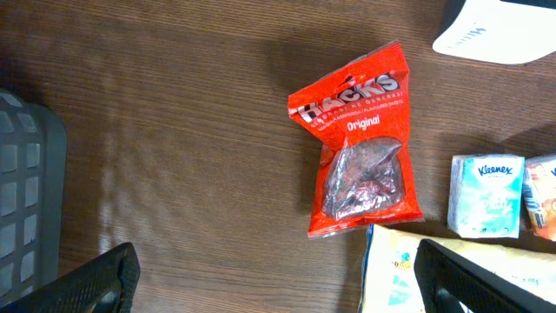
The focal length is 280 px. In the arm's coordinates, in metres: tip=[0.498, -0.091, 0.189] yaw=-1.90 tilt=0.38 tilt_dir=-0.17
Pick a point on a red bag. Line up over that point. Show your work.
Red bag: at (350, 108)
Going straight down, the gripper lands at: (289, 174)
Offset right in the image ≈ 0.049 m
Offset up in the image ≈ 0.062 m
Image right, in the arm's axes = (cos(yaw), sin(yaw)) = (cos(-1.90), sin(-1.90)) = (-0.323, -0.946)
Image up, in the arm's axes = (-sin(yaw), cos(yaw)) = (0.946, -0.323)
Move = offset right · image right + offset up · image up = 0.049 · (-0.323, -0.946) + 0.062 · (0.946, -0.323) = (0.043, -0.066) m
Target = tip + move = (0.498, -0.091) + (0.043, -0.066) = (0.541, -0.157) m
Length of the move = √(0.043² + (-0.066)²) = 0.079 m
Lined up already (within 0.02 m)? 0.079 ≥ 0.02, so no
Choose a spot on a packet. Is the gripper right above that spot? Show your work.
Packet: at (539, 183)
Going straight down, the gripper lands at: (289, 174)
Offset right in the image ≈ 0.223 m
Offset up in the image ≈ 0.001 m
Image right, in the arm's axes = (cos(yaw), sin(yaw)) = (cos(-1.90), sin(-1.90)) = (-0.323, -0.946)
Image up, in the arm's axes = (-sin(yaw), cos(yaw)) = (0.946, -0.323)
Move = offset right · image right + offset up · image up = 0.223 · (-0.323, -0.946) + 0.001 · (0.946, -0.323) = (-0.071, -0.211) m
Target = tip + move = (0.498, -0.091) + (-0.071, -0.211) = (0.427, -0.302) m
Length of the move = √((-0.071)² + (-0.211)²) = 0.223 m
Lined up (within 0.02 m)? 0.223 ≥ 0.02, so no
